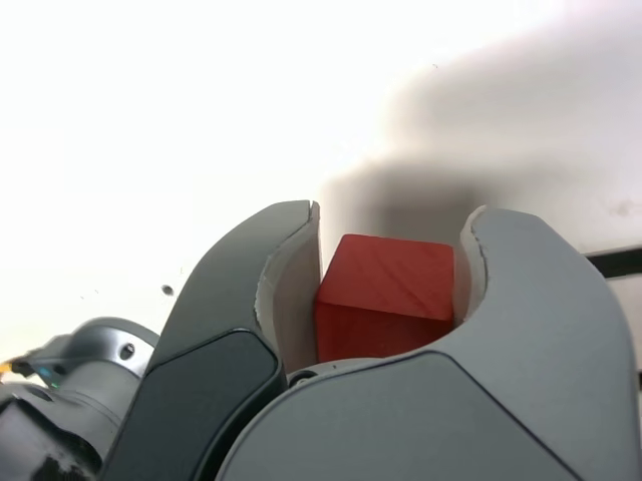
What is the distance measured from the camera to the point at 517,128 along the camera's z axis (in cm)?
18.7

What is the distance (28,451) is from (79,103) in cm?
19.5

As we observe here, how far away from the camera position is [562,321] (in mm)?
65

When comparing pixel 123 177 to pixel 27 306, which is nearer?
pixel 123 177

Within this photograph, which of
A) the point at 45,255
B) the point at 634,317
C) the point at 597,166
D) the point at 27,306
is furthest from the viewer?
the point at 27,306

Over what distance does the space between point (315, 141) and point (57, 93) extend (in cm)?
15.3

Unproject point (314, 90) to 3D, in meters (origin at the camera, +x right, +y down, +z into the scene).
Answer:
(-0.002, -0.076, 0.197)

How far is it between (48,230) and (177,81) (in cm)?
15.3

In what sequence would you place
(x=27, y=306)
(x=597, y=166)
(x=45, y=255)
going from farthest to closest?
(x=27, y=306)
(x=45, y=255)
(x=597, y=166)

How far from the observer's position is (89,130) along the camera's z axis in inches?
9.08

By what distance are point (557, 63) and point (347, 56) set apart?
0.094 metres

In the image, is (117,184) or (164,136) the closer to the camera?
(164,136)

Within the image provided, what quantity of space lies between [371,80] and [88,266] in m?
0.233

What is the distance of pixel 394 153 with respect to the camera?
0.204 m

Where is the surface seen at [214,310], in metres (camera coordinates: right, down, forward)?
(-0.021, 0.014, 0.079)

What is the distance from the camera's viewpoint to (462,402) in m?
0.055

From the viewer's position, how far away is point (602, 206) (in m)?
0.197

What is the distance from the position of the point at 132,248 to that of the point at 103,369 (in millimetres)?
97

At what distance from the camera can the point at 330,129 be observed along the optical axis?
205 millimetres

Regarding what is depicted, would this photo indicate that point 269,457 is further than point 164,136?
No

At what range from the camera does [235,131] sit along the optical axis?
21.5 cm

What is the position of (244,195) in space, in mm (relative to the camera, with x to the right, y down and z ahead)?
(-44, -27, 232)

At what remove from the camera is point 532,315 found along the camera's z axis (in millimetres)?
67
